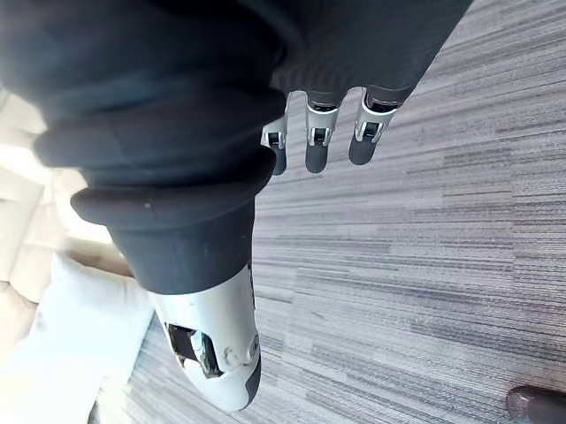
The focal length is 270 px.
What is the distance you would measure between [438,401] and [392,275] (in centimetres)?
23.7

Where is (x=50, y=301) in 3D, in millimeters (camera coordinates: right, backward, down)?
(-738, -869, 260)

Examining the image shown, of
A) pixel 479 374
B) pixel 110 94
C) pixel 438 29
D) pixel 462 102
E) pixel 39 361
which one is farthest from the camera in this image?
pixel 39 361

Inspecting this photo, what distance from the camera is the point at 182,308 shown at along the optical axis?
0.065m

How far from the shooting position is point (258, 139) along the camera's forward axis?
0.061 meters

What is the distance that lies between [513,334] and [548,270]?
123 mm

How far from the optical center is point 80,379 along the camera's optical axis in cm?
89.0

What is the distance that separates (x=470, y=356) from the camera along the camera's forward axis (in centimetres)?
46.6

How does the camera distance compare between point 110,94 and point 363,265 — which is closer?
point 110,94

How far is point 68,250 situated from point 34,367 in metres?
0.403

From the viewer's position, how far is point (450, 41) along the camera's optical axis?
2.204 feet

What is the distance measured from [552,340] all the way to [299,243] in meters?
0.530

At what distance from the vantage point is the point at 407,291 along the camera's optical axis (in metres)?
0.563

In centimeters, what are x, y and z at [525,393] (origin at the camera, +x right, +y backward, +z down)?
(38.1, -39.4, 26.1)

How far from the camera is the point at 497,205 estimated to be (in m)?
0.512

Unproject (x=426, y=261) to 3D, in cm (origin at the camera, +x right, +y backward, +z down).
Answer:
(31.7, -55.9, 8.1)

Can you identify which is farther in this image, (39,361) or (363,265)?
(39,361)

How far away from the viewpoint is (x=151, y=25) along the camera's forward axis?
0.122 feet

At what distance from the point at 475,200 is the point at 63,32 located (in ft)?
2.170

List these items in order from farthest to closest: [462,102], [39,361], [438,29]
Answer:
[39,361]
[462,102]
[438,29]

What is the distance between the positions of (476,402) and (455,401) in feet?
0.099

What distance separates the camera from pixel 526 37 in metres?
0.563

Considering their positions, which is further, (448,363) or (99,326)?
(99,326)
